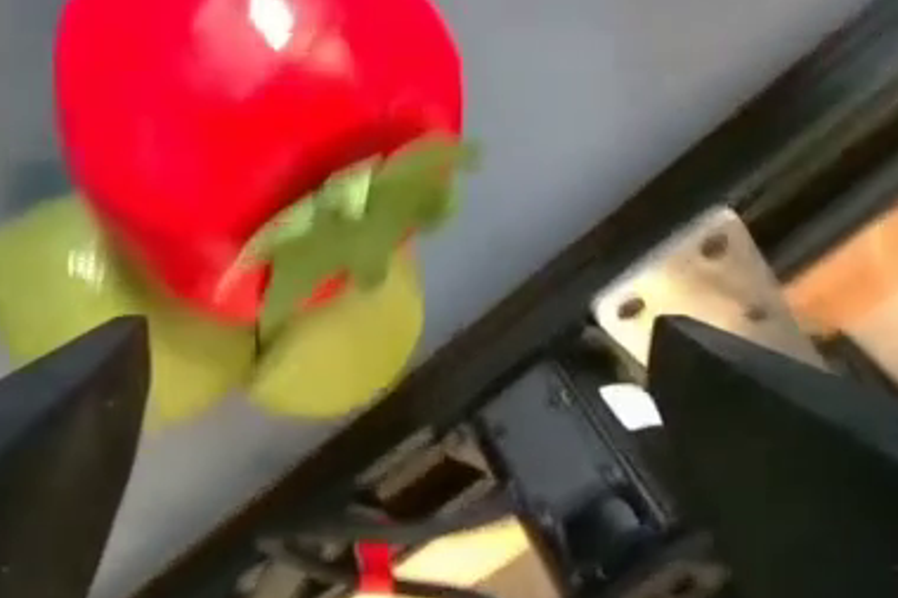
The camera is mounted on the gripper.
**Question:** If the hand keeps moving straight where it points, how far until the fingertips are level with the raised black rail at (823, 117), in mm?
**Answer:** around 137 mm

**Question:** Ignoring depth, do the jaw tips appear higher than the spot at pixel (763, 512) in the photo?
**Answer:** yes

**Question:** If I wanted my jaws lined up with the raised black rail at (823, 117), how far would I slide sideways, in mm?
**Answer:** right 136 mm

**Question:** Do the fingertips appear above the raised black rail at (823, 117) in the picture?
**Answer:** no

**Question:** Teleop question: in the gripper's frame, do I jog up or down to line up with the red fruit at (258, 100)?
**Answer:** up

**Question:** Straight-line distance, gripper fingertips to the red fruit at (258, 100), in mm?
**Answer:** around 45 mm

